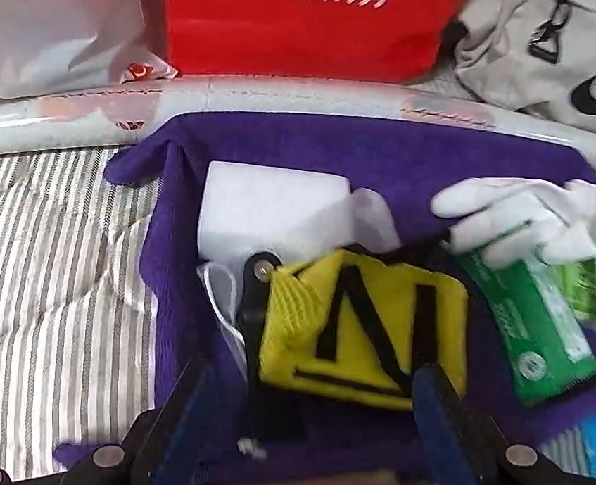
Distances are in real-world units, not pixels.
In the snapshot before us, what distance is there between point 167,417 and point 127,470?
1.8cm

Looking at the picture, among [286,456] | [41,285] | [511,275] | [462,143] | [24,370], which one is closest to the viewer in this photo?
[286,456]

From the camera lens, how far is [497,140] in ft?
0.973

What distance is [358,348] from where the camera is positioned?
19.6cm

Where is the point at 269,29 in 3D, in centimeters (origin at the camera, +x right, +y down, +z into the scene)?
(-2.3, -16.1, 29.9)

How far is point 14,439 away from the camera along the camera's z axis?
16.7 centimetres

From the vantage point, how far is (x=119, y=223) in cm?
24.5

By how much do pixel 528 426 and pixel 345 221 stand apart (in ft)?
0.469

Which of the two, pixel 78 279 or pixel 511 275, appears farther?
pixel 511 275

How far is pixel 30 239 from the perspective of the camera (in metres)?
0.228

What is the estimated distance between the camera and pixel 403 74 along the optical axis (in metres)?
0.348

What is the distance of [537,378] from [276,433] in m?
0.155

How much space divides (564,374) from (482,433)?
0.598 feet

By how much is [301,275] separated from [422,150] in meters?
0.143

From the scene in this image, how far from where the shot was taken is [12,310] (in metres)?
0.203

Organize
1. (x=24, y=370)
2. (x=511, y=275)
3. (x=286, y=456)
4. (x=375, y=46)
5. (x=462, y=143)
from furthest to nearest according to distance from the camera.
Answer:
1. (x=375, y=46)
2. (x=462, y=143)
3. (x=511, y=275)
4. (x=24, y=370)
5. (x=286, y=456)

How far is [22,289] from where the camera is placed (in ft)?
0.692

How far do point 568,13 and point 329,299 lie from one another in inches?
13.09

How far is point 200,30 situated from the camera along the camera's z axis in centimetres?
29.3

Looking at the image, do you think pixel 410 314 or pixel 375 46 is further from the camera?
pixel 375 46

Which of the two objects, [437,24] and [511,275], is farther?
[437,24]

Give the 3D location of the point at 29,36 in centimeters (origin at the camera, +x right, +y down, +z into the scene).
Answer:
(-16.7, -12.9, 20.8)

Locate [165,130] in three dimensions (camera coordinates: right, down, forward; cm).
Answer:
(-7.6, -6.5, 23.5)
